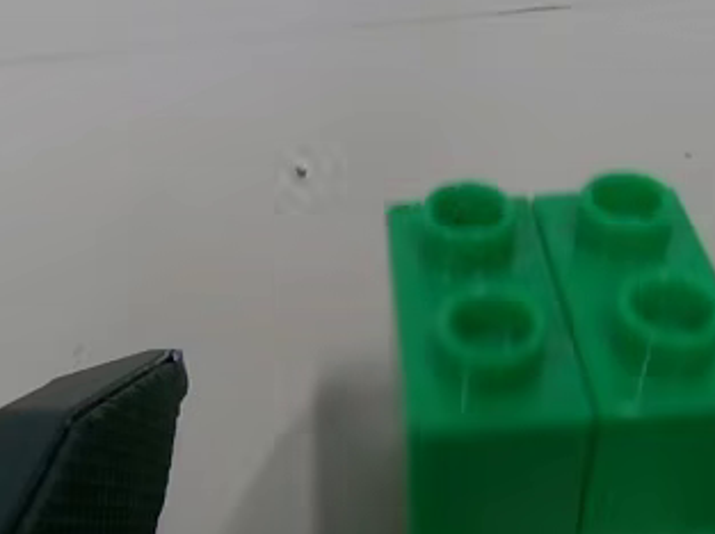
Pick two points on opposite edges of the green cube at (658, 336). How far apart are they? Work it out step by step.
Real span ≈ 3.9 cm
Endpoints: (634, 175), (687, 529)
Apparent span = √((687 − 634)² + (529 − 175)²) = 358 px
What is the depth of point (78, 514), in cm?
7.0
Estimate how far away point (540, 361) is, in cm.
8.5
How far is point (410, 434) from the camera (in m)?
0.081
